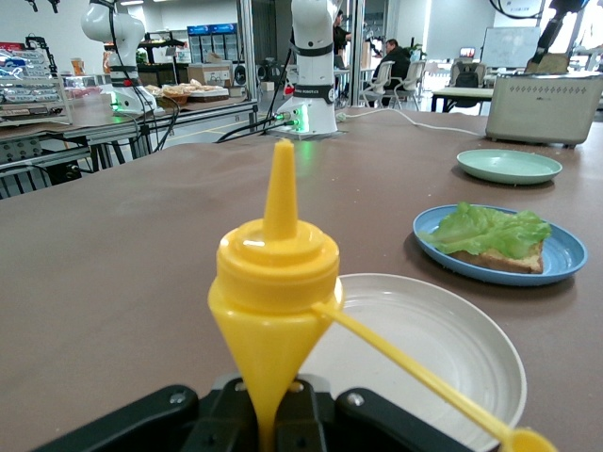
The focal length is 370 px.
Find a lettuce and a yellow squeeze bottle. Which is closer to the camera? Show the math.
Lettuce: pixel (474, 230), depth ≈ 44.5 cm
Yellow squeeze bottle: pixel (277, 261), depth ≈ 10.1 cm
Depths: 10.1 < 44.5
Closer: yellow squeeze bottle
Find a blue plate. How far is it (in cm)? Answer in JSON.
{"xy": [563, 251], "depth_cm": 44.6}
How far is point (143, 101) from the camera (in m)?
1.57
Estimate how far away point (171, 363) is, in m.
0.30
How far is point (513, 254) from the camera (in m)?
0.41
